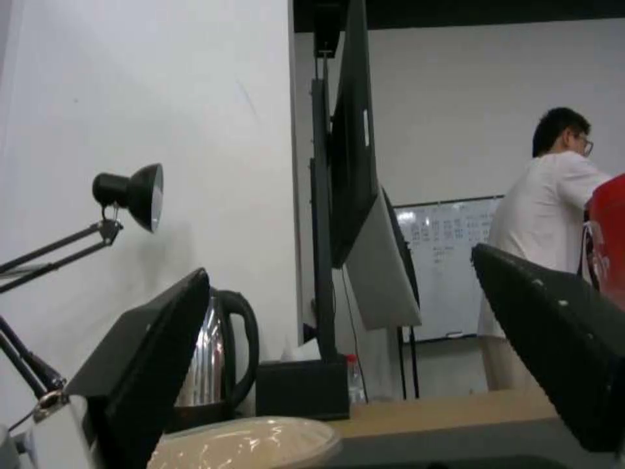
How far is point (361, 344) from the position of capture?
2812 mm

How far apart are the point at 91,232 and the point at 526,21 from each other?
4.315 metres

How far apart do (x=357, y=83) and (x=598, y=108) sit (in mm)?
3713

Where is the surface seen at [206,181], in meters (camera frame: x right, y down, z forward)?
(-0.305, -0.122, 0.922)

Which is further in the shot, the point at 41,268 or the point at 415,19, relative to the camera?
the point at 415,19

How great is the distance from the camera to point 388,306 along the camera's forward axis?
1.921 m

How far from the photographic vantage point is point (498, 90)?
10.838ft

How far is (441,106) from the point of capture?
3.267 meters

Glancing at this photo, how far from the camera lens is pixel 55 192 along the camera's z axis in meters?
0.919

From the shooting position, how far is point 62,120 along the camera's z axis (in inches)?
37.43

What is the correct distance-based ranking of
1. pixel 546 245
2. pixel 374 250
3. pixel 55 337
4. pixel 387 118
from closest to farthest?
1. pixel 55 337
2. pixel 546 245
3. pixel 374 250
4. pixel 387 118

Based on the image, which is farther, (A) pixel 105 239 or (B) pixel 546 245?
(B) pixel 546 245

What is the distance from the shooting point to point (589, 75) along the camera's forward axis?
3.335m

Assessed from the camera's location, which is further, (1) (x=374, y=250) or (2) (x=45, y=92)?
(1) (x=374, y=250)

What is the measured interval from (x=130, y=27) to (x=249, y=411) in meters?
0.948

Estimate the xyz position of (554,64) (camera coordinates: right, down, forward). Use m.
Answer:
(2.594, -1.390, 3.362)

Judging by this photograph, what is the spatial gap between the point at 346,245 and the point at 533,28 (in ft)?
11.836

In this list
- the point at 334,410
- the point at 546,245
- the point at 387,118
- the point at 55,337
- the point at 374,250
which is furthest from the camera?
the point at 387,118

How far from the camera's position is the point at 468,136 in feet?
10.486

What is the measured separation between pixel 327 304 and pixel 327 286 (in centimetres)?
4.1

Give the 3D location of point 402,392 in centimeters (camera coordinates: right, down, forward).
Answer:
(77.6, 99.2, 271.0)

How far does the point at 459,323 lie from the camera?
2.647 m

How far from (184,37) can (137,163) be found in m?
0.334
